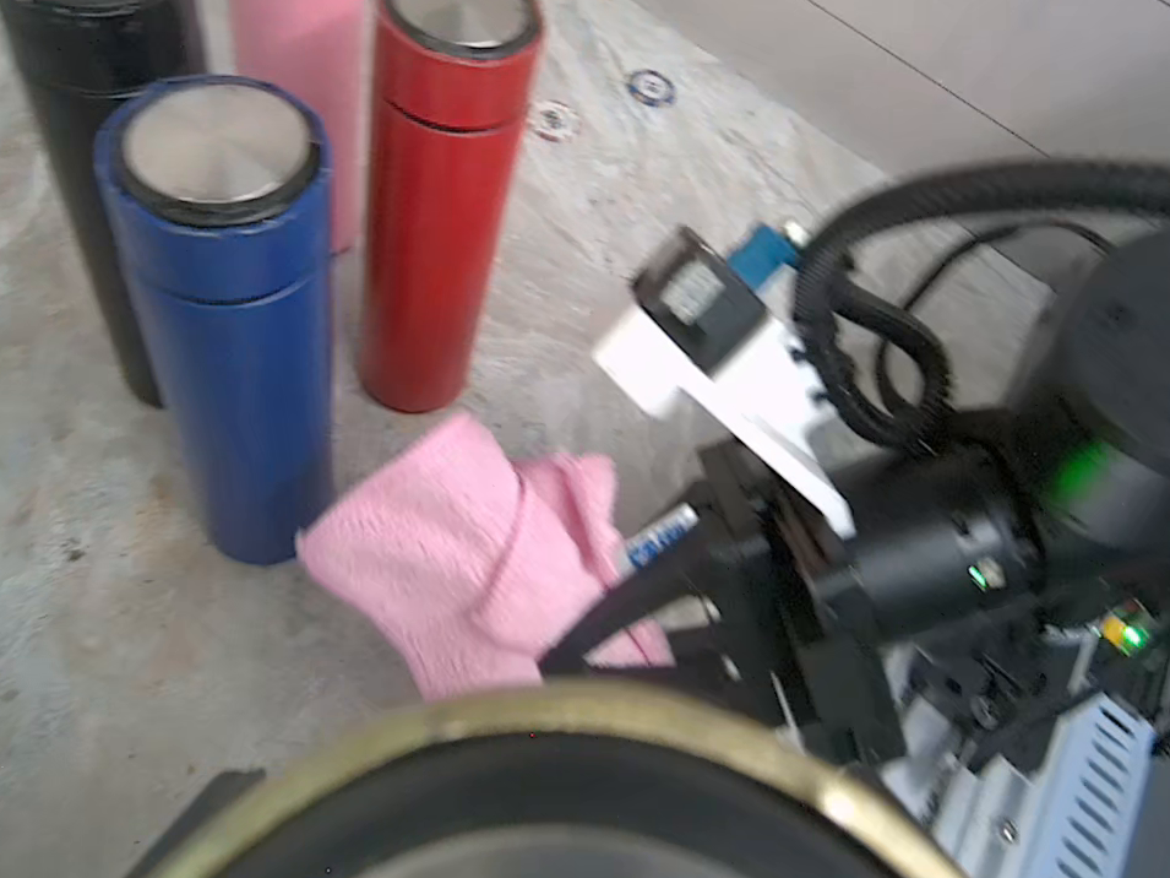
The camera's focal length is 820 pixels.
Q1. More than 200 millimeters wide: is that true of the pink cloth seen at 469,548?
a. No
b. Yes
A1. a

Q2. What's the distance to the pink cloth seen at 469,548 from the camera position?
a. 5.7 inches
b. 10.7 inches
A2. b

